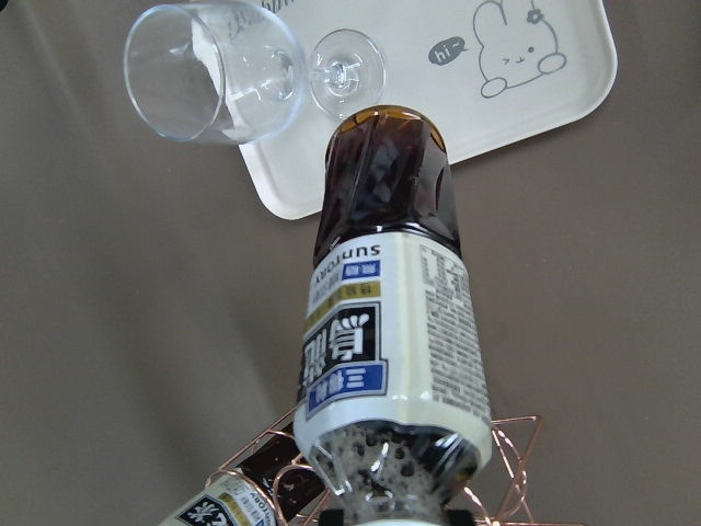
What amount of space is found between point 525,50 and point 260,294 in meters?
0.333

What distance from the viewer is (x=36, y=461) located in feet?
2.816

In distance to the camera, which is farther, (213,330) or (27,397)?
(27,397)

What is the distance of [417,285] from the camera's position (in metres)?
0.169

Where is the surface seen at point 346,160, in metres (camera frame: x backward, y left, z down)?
(-0.237, 0.002, -0.047)

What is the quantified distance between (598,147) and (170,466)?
0.650 metres

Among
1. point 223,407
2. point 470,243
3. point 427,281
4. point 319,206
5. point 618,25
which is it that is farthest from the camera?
point 223,407

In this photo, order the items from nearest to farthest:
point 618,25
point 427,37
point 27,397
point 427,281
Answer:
point 427,281, point 618,25, point 427,37, point 27,397

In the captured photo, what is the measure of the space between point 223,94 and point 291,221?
0.812 feet

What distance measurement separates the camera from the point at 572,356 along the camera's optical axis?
0.408m

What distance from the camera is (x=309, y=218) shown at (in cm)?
47.4

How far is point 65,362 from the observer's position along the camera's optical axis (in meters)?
0.726

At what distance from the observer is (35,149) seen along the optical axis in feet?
1.991

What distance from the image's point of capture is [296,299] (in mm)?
511

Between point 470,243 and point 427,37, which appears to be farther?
point 470,243

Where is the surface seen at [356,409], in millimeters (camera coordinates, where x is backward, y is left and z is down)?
(-145, -1, 42)

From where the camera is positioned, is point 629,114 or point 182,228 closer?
point 629,114

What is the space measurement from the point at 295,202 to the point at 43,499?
0.804 m

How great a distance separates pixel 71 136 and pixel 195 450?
1.357 feet

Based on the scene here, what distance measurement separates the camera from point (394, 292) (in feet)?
0.547

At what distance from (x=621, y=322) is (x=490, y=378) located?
0.389ft

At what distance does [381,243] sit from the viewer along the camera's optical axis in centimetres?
18.2

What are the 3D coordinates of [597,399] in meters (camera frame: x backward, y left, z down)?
(-0.411, -0.199, 0.112)
